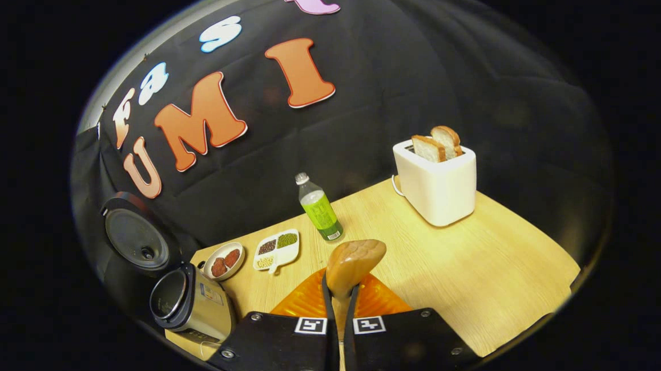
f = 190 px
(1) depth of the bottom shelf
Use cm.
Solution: Not in this picture.
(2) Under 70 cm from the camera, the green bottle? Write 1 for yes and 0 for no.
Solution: 1
